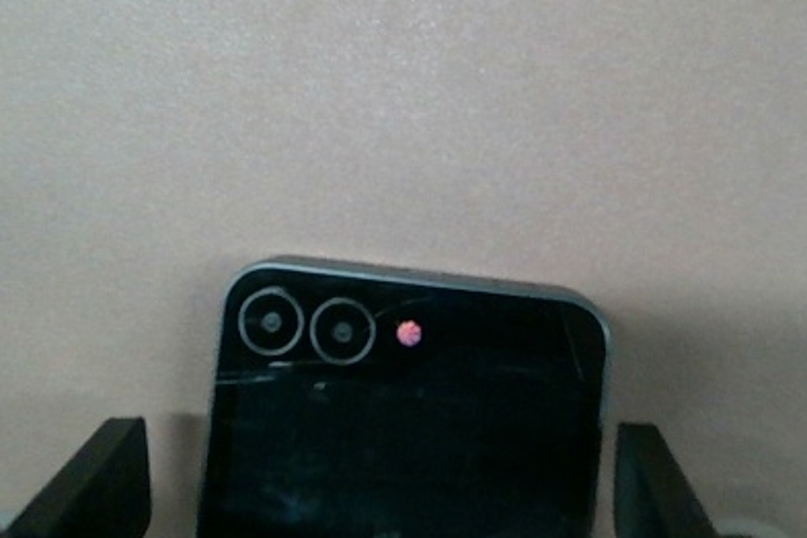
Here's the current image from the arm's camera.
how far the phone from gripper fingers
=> 1.9 centimeters
